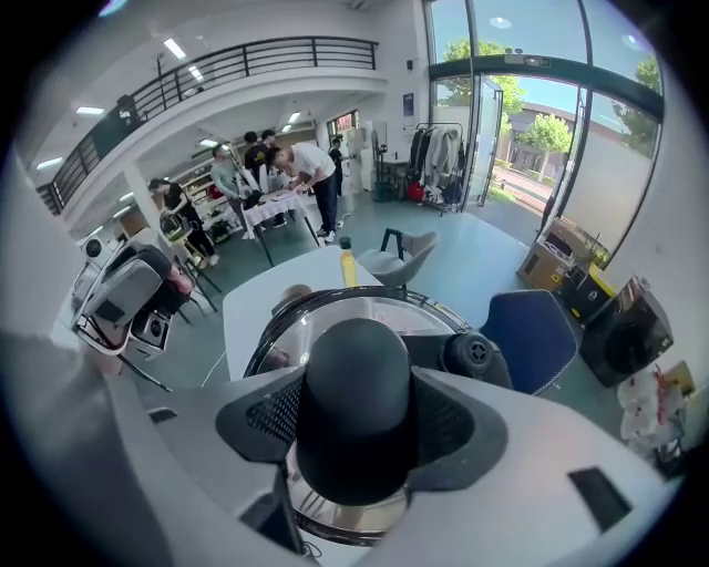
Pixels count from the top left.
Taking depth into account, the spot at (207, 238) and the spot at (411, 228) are 406 cm apart.
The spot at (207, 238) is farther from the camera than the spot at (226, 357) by 114 cm.
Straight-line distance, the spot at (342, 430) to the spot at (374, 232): 319 cm.
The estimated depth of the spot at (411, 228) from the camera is 301 cm.
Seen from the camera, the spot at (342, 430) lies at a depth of 9 cm.
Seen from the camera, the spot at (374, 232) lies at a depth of 304 cm.
